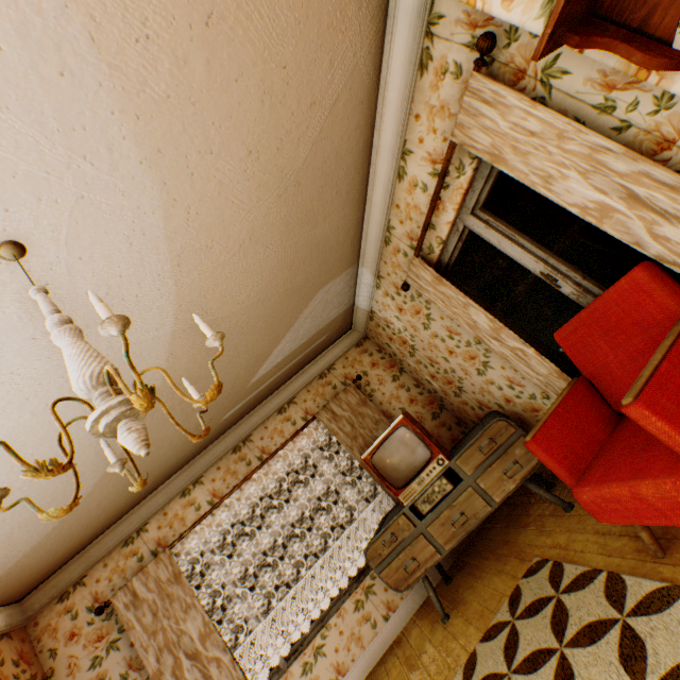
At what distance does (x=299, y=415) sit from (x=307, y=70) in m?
4.08

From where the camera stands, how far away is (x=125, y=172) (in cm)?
166

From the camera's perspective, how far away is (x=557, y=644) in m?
1.97

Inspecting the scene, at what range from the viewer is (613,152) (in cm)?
168

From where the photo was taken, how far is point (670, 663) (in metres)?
1.43

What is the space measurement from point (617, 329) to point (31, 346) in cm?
344

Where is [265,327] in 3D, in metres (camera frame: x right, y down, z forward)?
(-0.80, -0.13, 3.61)

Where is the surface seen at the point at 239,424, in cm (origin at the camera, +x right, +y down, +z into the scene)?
(-142, 120, 482)

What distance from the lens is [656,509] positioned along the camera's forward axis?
156cm

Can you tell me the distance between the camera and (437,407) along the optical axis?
5125 mm

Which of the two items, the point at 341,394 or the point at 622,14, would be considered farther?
the point at 341,394

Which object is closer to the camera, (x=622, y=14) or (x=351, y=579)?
(x=622, y=14)

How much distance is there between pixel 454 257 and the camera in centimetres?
323

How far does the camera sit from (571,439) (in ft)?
7.22

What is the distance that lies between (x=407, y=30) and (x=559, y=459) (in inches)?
112

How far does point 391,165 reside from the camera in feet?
9.48

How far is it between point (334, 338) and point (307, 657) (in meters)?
3.89

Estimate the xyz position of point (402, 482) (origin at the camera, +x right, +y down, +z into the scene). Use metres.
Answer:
(0.65, 1.50, 3.56)

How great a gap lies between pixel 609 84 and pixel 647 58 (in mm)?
563

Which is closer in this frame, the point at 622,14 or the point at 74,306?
the point at 622,14

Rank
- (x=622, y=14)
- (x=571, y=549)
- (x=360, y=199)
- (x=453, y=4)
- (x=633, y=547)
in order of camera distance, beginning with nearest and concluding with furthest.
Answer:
(x=622, y=14) → (x=453, y=4) → (x=633, y=547) → (x=571, y=549) → (x=360, y=199)

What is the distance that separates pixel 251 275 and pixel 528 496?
389 cm

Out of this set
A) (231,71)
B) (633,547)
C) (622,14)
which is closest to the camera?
(622,14)
